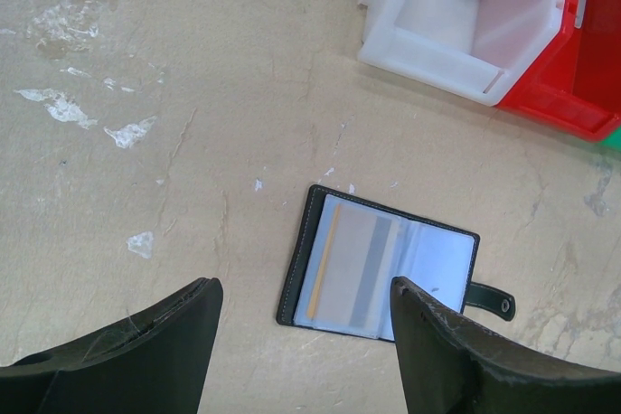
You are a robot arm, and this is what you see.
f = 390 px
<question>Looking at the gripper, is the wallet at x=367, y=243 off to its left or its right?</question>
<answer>That's right.</answer>
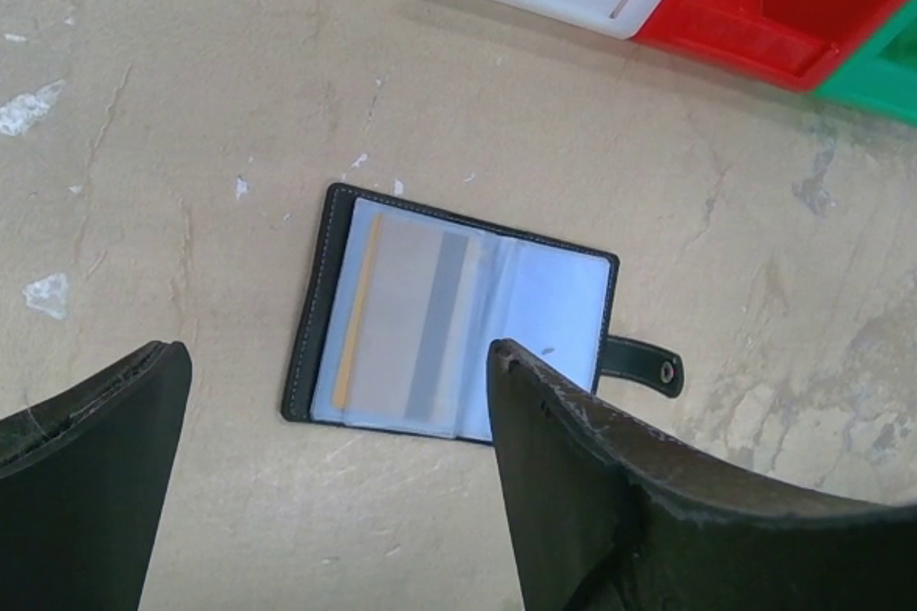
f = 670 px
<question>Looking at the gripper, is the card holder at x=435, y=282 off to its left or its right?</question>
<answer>That's right.</answer>
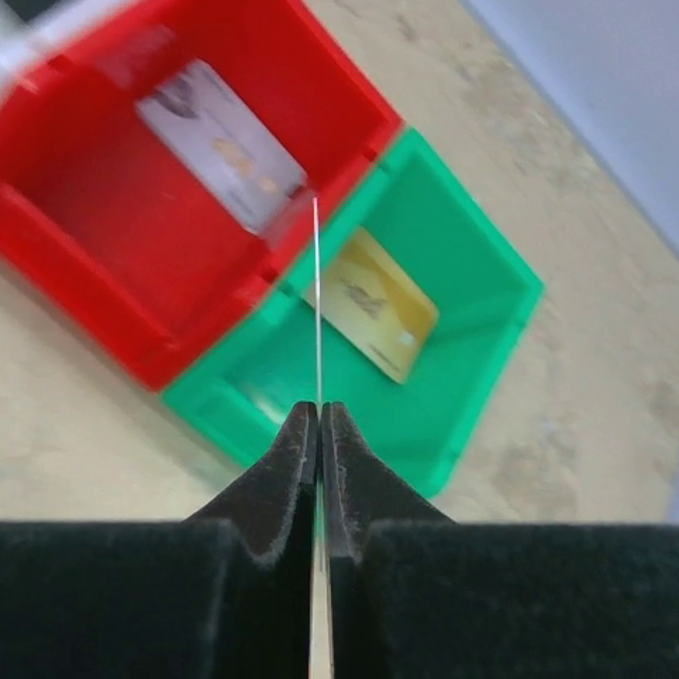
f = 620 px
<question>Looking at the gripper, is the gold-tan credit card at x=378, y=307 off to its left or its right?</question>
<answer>That's right.</answer>
